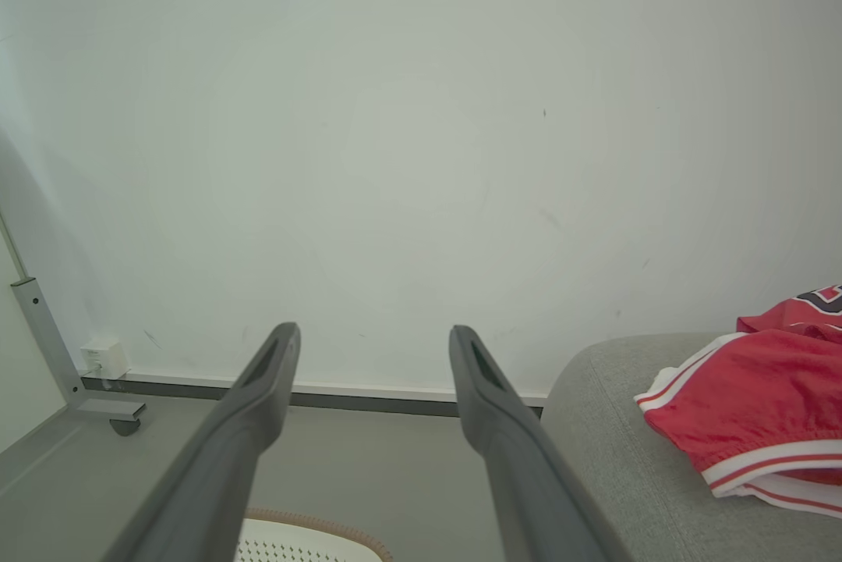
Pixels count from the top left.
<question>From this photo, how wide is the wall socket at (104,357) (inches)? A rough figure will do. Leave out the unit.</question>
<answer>4</answer>
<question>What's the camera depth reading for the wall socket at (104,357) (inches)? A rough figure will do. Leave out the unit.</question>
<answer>37</answer>
